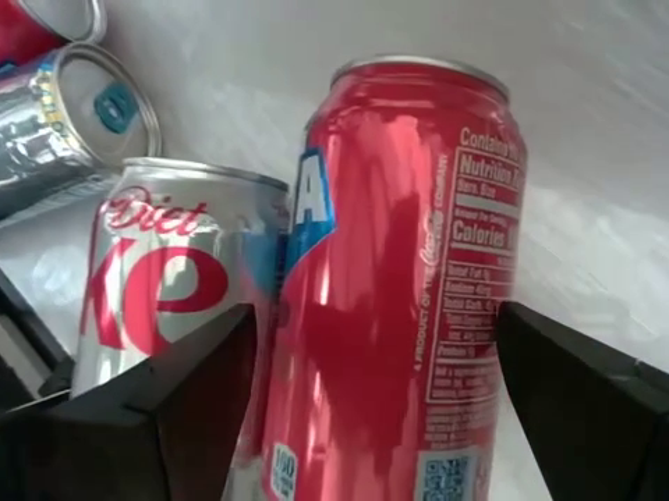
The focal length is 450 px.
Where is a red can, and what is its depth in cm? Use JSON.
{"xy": [403, 279], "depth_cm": 9.5}
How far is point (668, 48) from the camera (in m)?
0.14
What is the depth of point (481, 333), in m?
0.10
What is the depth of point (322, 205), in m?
0.10
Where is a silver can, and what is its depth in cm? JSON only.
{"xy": [179, 279], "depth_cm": 12.0}
